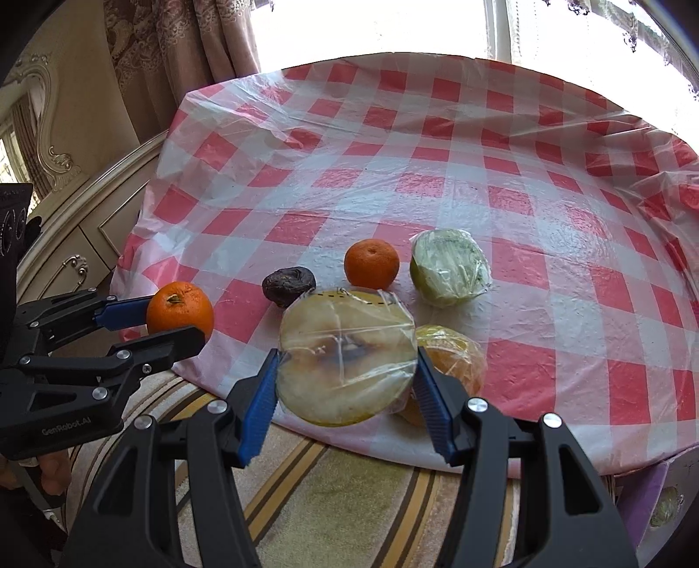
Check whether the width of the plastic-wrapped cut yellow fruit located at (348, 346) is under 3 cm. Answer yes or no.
no
